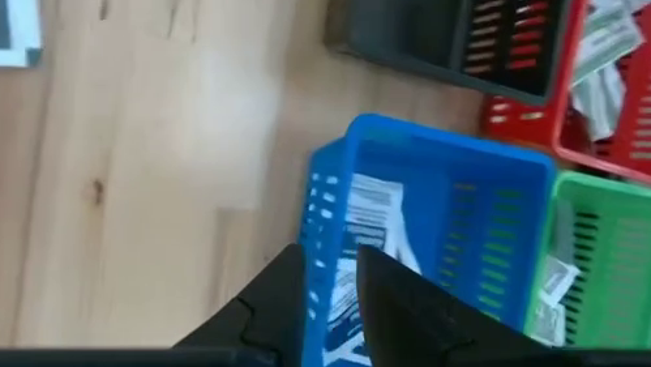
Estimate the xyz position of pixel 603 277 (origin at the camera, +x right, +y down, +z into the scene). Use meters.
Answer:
(0.175, 0.060, 0.281)

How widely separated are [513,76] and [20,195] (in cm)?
23.0

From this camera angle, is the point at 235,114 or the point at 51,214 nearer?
the point at 51,214

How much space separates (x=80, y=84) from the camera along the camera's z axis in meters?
0.16

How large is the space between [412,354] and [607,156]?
0.27 meters

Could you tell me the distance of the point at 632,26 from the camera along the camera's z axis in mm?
267

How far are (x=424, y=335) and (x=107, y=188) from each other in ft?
0.50

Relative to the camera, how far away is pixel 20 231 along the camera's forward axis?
159mm

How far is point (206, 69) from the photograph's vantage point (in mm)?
187

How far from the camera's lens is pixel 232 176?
7.75 inches

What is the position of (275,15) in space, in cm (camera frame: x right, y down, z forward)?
(-2.4, -7.9, 19.8)

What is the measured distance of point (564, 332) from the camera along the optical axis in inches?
11.28

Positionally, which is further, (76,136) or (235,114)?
(235,114)

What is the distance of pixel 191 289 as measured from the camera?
0.633 feet

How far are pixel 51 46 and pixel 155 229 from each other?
0.09 meters

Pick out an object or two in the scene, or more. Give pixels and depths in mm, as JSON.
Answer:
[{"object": "blue plastic bin", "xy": [435, 252], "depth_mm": 250}]

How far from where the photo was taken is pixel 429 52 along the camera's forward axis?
0.773 feet

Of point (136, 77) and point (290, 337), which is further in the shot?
point (136, 77)
